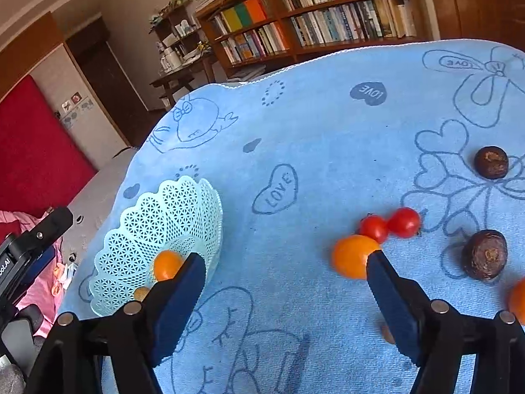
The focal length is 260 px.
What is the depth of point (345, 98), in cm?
40.9
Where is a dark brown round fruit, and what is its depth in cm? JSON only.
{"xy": [484, 253], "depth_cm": 14.7}
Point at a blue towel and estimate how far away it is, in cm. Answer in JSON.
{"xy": [282, 361], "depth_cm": 17.3}
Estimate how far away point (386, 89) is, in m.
0.385
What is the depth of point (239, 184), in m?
0.358
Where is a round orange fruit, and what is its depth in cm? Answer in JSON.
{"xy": [349, 255], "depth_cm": 19.2}
